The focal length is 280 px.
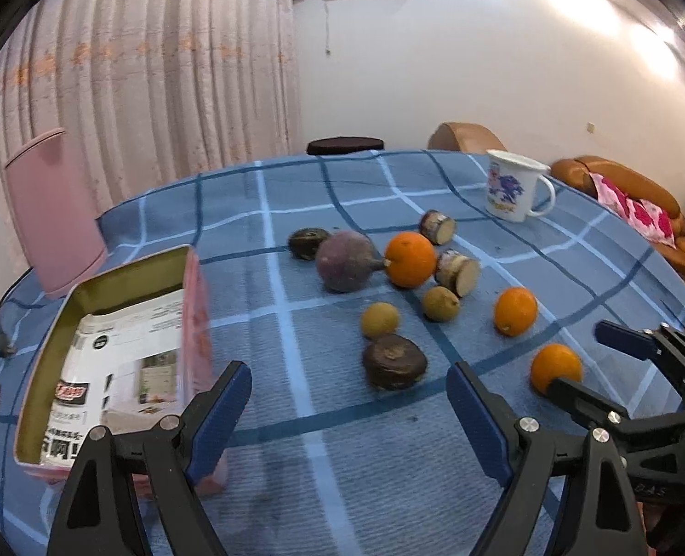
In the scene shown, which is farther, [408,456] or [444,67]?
[444,67]

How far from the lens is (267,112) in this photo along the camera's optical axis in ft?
6.14

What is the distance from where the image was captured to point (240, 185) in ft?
1.35

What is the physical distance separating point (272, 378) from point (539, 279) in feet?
0.90

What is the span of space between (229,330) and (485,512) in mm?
212

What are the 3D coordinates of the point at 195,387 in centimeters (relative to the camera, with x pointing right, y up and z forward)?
(-7.8, -5.7, 12.6)

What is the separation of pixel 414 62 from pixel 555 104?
137.8cm

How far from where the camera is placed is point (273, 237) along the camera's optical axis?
12.91 inches

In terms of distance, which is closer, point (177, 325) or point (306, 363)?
point (306, 363)

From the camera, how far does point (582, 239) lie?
30.5 cm

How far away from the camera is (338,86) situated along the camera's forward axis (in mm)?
2154

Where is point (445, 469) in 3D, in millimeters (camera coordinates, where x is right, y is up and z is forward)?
(54, -99, 115)

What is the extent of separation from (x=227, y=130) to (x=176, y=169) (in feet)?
1.58

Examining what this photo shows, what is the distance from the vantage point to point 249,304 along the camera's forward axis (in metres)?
0.23

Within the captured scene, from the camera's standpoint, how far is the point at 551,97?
1656 mm

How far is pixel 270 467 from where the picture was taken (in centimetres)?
12.1

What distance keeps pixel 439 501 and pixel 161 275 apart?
28.1cm

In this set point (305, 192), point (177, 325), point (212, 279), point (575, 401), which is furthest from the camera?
point (305, 192)

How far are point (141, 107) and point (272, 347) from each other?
4.259 ft

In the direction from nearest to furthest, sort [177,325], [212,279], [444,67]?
1. [177,325]
2. [212,279]
3. [444,67]

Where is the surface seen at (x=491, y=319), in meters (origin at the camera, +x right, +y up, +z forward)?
(0.121, -0.033, 0.206)

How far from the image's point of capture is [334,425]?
14.2 cm

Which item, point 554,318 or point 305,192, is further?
point 305,192
